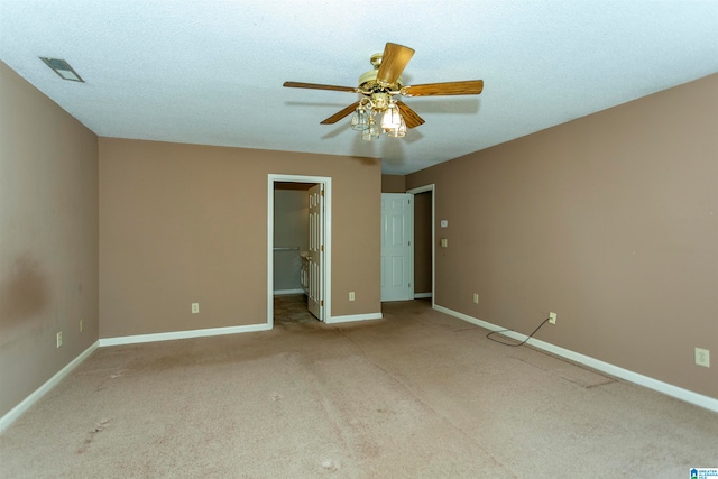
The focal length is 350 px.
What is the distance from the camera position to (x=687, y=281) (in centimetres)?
261

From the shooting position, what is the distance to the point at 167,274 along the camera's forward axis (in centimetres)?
422

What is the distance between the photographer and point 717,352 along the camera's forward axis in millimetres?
2447

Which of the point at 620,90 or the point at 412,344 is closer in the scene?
the point at 620,90

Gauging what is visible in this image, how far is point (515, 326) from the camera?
415cm

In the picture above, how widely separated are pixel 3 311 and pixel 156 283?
1917 mm

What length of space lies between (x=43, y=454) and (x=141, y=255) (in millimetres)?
2483

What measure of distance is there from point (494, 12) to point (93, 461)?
3.19 metres

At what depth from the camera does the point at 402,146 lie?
14.7 ft

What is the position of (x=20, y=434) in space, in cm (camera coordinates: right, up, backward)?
(-209, -120, -218)

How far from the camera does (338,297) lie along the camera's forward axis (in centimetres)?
495

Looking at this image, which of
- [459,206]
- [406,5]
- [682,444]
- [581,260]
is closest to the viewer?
[406,5]

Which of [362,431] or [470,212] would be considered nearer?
[362,431]

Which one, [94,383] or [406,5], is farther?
[94,383]

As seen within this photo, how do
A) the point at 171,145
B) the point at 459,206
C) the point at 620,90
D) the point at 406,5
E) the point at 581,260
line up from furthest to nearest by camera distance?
the point at 459,206
the point at 171,145
the point at 581,260
the point at 620,90
the point at 406,5

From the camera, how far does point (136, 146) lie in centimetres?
409

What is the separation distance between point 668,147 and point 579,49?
1.26 m

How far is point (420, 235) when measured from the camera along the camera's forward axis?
679 cm

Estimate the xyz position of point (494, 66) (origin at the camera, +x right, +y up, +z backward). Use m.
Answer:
(0.90, 1.15, -2.36)

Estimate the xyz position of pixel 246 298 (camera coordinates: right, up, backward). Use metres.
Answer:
(-1.44, -0.76, -4.53)

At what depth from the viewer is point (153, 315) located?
415 centimetres

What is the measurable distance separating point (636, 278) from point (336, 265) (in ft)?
10.8

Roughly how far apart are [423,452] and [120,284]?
149 inches
